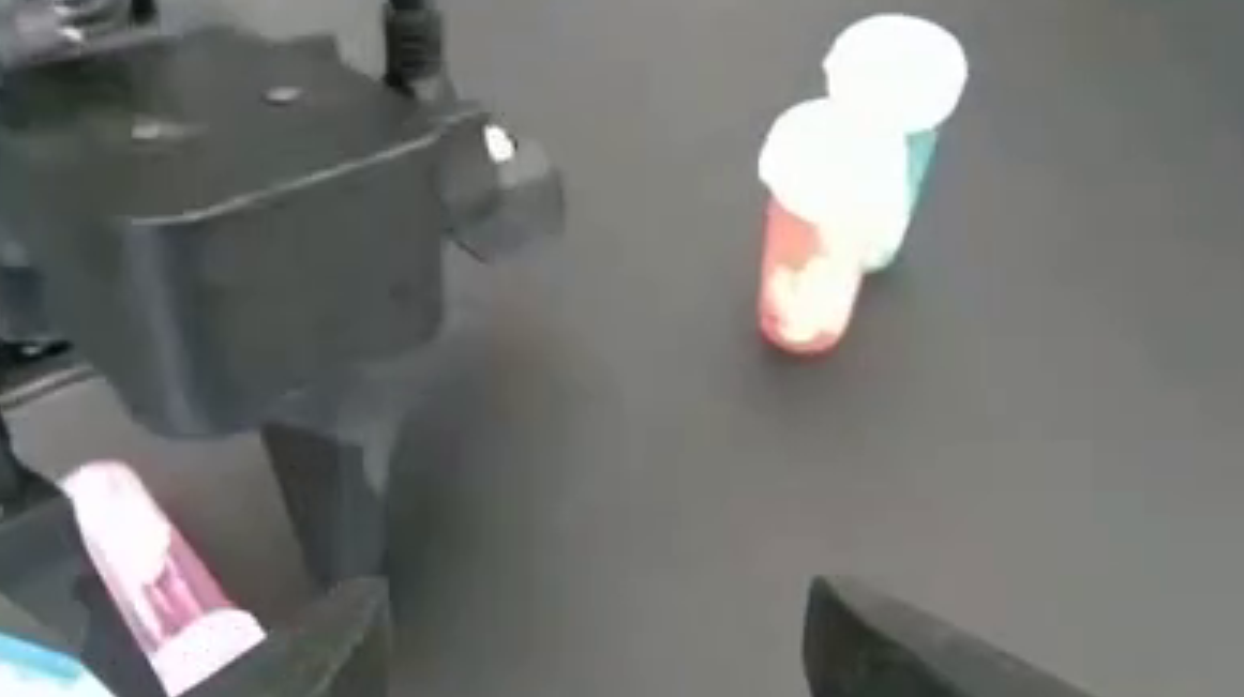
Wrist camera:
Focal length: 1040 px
1. If a plate must go to the left of both the pink bottle at [194, 631] and the white cap at [895, 65] in the image, which one must it go beside, the white cap at [895, 65] or the pink bottle at [194, 631]?
the pink bottle
2. Suppose the camera faces due south. Is the pink bottle at [194, 631] on the west or east side of the white cap at [895, 65]?
east
